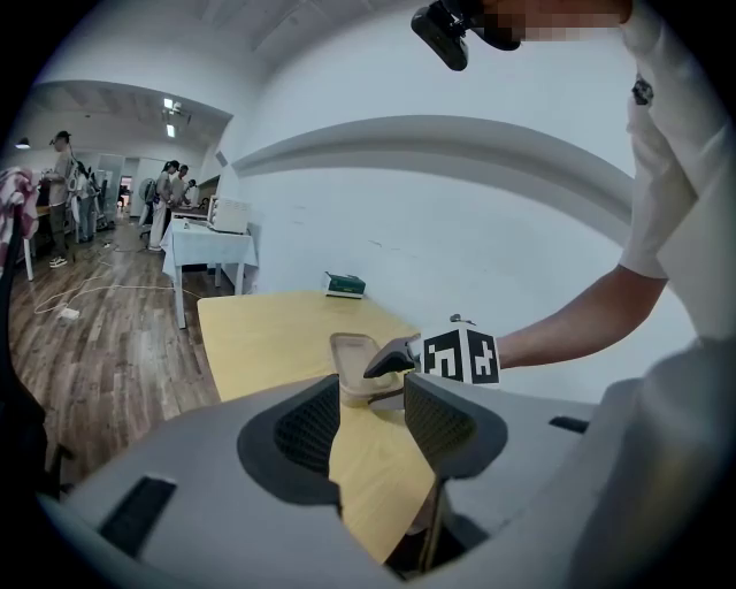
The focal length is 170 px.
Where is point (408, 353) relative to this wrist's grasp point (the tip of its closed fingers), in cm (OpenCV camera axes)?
(4.7, 3.5, 12.3)

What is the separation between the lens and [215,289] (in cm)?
159.5

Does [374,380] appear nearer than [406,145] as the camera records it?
Yes

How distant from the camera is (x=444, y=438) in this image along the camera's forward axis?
68mm

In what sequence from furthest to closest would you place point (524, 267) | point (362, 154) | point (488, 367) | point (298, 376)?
1. point (362, 154)
2. point (524, 267)
3. point (298, 376)
4. point (488, 367)

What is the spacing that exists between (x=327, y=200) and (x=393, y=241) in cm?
47.7

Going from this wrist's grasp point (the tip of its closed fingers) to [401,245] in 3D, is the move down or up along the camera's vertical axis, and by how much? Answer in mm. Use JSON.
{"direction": "up", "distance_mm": 239}

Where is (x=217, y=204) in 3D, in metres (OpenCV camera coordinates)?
(-1.071, -0.615, 0.911)

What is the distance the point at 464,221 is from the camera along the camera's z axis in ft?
1.812

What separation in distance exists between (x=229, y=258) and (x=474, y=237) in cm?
154.7

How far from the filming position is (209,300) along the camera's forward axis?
357mm

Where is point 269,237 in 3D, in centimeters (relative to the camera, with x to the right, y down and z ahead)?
(-78.4, -42.1, 121.5)

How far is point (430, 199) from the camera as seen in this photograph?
0.605m

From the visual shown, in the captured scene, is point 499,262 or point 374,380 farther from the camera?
point 499,262

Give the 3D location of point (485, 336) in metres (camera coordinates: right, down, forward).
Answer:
(0.121, 0.047, 0.159)

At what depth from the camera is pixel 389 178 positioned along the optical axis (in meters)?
0.682

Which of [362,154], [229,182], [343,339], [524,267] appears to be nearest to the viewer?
[343,339]

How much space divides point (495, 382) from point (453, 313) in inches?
19.60

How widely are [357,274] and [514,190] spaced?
718mm

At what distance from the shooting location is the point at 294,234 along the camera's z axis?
103.8cm

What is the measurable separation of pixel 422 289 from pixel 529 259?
39.5cm

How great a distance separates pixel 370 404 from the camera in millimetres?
241

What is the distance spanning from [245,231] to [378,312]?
1.259 metres

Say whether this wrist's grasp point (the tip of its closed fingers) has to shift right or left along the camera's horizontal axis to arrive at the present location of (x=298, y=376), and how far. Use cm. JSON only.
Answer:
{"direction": "left", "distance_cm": 13.7}

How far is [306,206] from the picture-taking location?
967 mm

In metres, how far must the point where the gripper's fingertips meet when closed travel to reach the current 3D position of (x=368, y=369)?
0.184

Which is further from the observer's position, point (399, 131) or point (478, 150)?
point (399, 131)
